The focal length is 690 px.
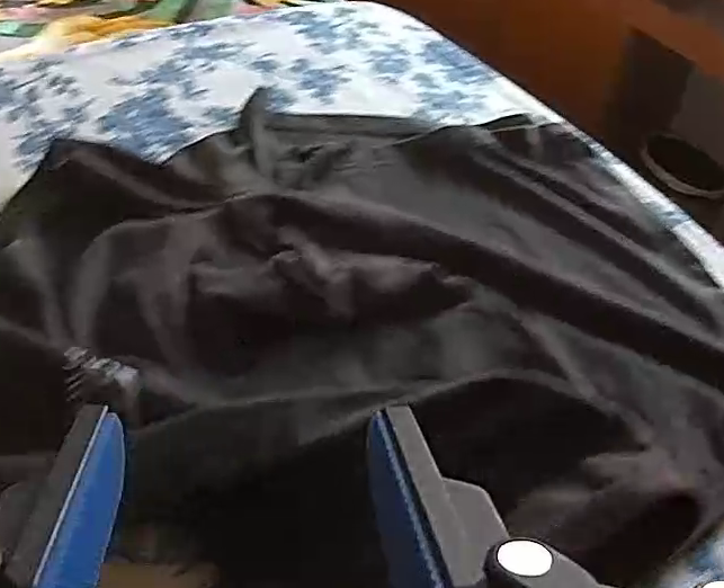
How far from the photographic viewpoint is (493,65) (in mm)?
1532

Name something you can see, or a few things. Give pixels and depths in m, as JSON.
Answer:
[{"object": "crumpled black fabric pants", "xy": [376, 290], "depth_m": 0.256}]

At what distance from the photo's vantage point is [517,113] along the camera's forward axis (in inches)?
16.35

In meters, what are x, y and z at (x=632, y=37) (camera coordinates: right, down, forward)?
(0.559, -0.496, 1.257)

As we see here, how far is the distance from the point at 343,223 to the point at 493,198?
93 mm

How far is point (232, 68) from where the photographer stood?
0.39 metres

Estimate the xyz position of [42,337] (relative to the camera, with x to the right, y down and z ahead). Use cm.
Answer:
(-10.1, 1.5, 20.6)

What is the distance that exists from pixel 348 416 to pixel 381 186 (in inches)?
6.21

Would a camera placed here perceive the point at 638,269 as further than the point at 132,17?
No

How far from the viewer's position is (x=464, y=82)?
0.43 metres

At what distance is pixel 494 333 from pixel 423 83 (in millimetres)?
216

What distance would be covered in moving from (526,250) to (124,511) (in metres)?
0.20

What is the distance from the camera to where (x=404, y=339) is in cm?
25.4

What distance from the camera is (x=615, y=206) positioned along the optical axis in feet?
1.13

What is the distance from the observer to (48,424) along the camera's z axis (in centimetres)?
19.4

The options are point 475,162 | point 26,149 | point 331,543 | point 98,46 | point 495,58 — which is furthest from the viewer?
point 495,58

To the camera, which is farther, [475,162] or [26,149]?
[475,162]

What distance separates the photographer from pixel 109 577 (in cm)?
17.8
